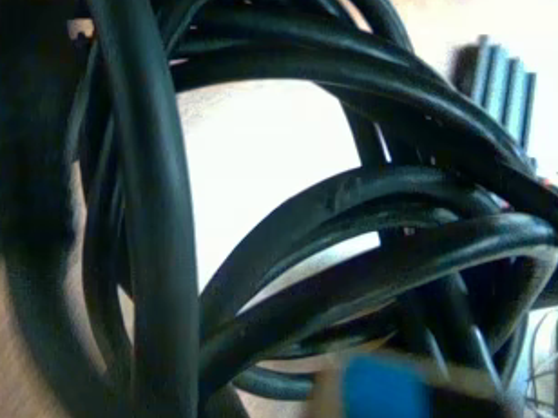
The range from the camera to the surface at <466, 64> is 50.7cm.
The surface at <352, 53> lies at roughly 11.0cm from the camera.
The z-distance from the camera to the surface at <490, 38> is 50.0cm.
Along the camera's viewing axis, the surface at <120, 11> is 6.9cm out.
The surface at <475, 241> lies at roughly 10.6cm from the camera.
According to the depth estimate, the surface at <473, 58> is 49.5cm from the camera.
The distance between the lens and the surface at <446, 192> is 11.6cm.
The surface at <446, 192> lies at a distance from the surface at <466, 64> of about 42.5cm.
